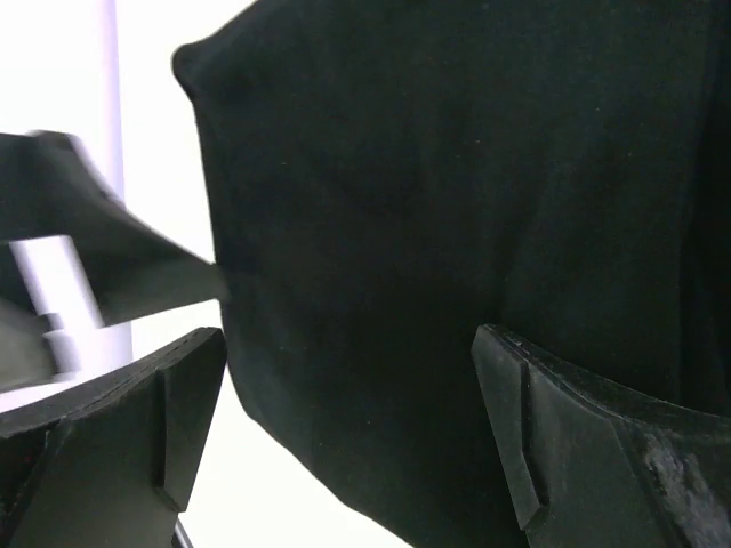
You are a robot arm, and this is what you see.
Would you say the point at (680, 331) sits under 5 cm away from the camera? Write 1 for yes and 0 for no. 0
Would you say the point at (131, 393) sits under 19 cm away from the camera? Write 1 for yes and 0 for no. 1
Would you say the point at (661, 373) sits under 23 cm away from the camera? Write 1 for yes and 0 for no. 1
